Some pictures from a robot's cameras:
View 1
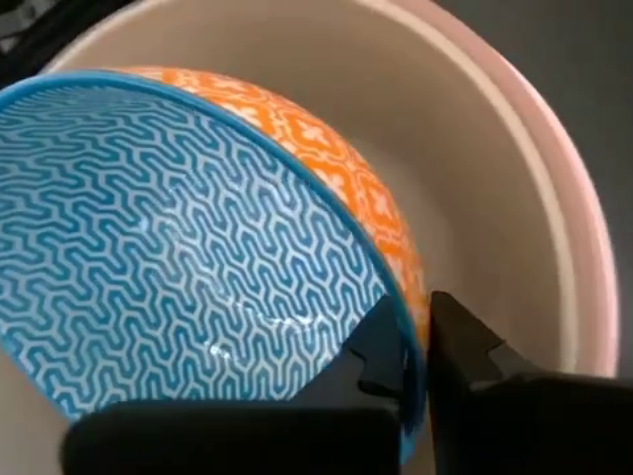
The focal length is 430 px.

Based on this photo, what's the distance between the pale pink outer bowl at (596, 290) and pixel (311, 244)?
0.075 meters.

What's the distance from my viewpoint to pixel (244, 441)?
0.037 meters.

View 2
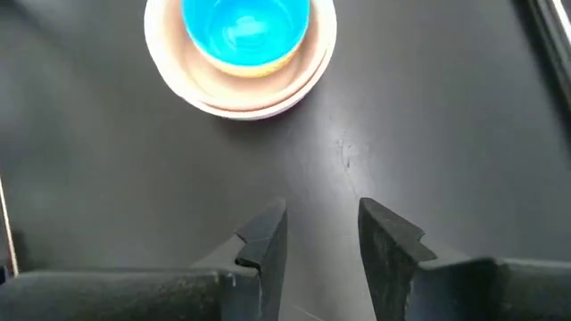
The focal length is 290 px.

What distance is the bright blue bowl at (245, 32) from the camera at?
0.298 meters.

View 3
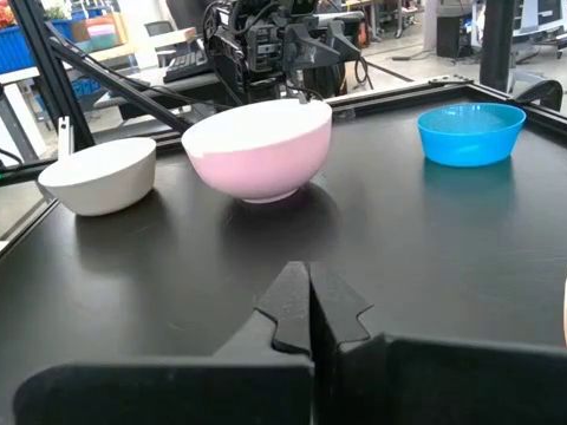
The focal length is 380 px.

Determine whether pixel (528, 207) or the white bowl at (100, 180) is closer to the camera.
Pixel (528, 207).

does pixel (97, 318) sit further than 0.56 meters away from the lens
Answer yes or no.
No.

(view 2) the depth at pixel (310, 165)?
0.380 meters.

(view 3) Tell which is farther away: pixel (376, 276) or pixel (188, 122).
Pixel (188, 122).

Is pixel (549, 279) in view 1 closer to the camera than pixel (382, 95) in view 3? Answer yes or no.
Yes.

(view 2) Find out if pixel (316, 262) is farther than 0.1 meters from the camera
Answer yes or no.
Yes.

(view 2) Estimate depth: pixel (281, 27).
0.297 meters.

